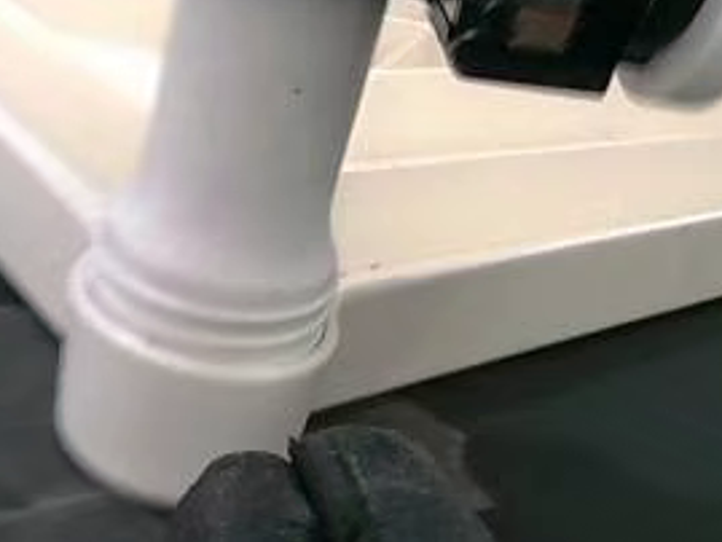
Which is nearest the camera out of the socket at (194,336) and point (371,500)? point (371,500)
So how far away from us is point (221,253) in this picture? approx. 18.5 centimeters
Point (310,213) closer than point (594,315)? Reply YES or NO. YES
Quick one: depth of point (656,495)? approx. 24.9 centimeters
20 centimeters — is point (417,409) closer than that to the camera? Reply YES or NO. NO
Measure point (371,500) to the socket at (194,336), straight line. approx. 11.7 centimeters
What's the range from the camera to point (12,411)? approx. 21.8 centimeters
